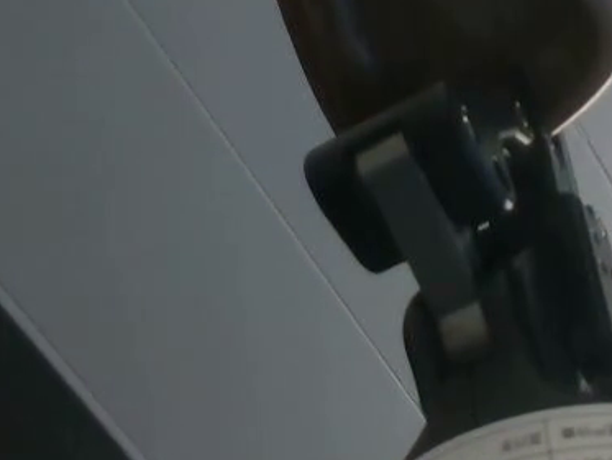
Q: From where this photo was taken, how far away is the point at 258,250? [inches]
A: Depth: 57.5 in.
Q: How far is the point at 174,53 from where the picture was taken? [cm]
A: Approximately 135.8 cm.
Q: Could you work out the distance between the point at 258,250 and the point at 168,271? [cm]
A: Estimated: 14.4 cm.
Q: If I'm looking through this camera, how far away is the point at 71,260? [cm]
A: Its depth is about 151.9 cm.
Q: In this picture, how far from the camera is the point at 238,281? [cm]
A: 148.7 cm or so.
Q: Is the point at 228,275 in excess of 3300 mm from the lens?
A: No.
